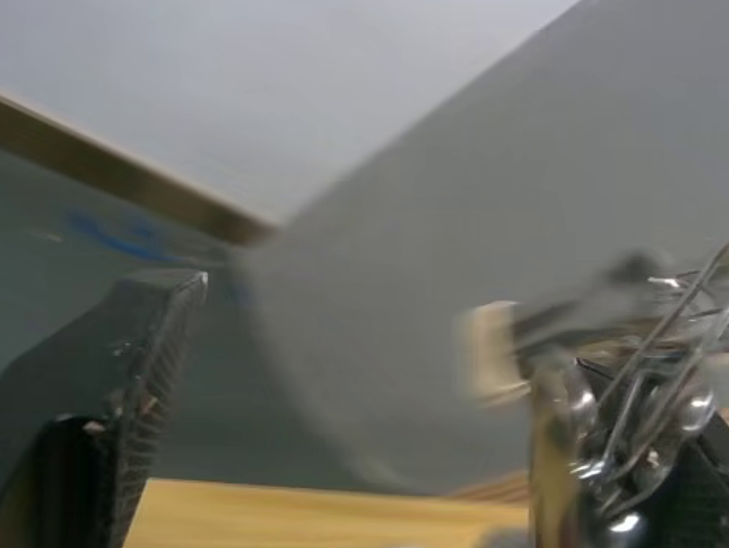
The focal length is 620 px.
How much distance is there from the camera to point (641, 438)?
0.073m

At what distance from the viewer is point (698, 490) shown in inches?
2.68

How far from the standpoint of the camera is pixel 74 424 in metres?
0.061

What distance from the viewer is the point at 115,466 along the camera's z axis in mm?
64

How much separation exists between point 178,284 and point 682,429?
0.068m

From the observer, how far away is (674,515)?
0.069 meters

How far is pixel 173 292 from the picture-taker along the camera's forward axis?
8.4 cm

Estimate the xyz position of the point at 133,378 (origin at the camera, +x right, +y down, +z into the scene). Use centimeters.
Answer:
(-2.5, 1.1, 6.5)

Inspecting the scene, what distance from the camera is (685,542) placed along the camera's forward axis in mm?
67

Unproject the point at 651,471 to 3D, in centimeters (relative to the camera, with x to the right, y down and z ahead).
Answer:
(3.3, 2.3, 7.1)

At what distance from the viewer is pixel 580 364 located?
84 mm

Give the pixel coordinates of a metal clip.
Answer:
(616, 419)
